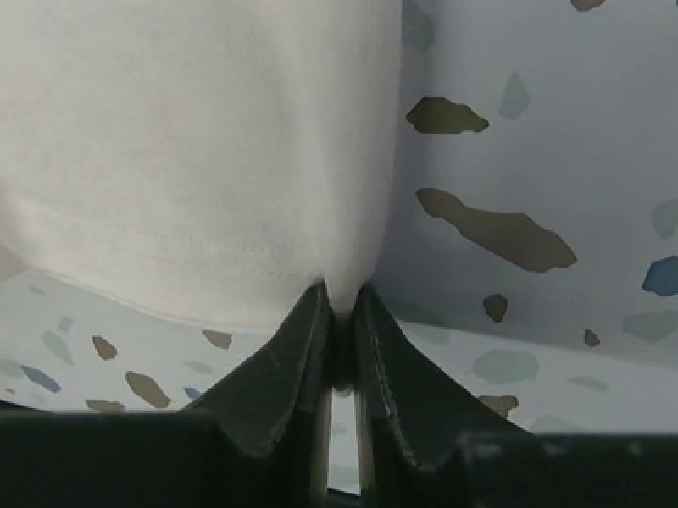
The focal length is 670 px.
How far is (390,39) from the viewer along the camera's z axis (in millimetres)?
101

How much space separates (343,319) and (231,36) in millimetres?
52

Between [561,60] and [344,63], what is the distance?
0.03 meters

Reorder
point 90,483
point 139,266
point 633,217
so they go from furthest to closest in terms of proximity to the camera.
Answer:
point 139,266 > point 633,217 > point 90,483

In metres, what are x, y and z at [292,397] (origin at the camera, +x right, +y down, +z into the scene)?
(-0.006, 0.018, 0.085)

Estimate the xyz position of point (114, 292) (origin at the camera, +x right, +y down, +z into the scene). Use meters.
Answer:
(-0.058, 0.010, 0.173)

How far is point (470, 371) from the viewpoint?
6.18 inches

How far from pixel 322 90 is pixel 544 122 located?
0.119ft

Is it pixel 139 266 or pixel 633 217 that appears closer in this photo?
pixel 633 217

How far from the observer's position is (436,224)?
0.13m

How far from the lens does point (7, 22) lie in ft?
0.40

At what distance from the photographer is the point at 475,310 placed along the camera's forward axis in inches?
5.58

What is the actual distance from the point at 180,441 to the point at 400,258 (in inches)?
4.20

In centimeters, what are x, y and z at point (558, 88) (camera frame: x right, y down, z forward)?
(3.4, -2.5, 10.1)

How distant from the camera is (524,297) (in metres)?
0.13

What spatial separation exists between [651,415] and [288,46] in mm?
111

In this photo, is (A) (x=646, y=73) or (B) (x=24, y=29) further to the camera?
(B) (x=24, y=29)

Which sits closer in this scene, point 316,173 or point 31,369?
point 316,173

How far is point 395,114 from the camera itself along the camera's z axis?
112 mm

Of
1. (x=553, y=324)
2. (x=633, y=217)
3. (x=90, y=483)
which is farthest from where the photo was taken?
(x=553, y=324)

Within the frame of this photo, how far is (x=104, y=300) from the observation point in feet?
0.62

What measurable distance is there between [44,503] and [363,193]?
3.72 inches

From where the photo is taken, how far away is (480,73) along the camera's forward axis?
0.338ft
